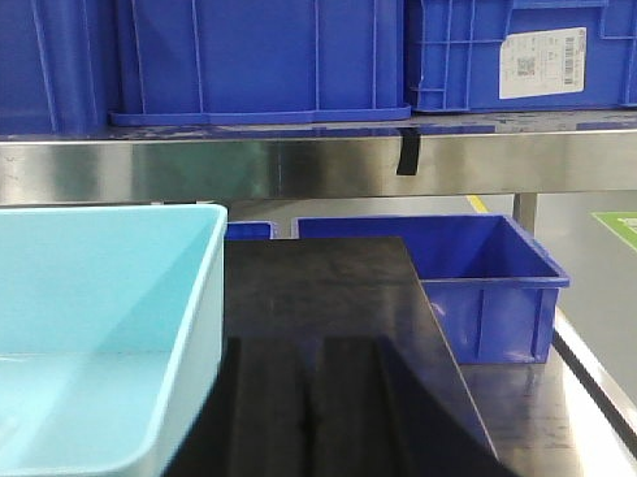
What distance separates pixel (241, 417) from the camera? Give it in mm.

approximately 92 mm

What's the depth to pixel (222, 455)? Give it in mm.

approximately 84 mm

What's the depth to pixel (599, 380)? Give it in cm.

approximately 120.2 cm

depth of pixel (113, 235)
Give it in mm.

approximately 405 mm

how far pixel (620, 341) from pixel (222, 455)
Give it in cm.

approximately 203.3 cm

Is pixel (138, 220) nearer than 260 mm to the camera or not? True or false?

false

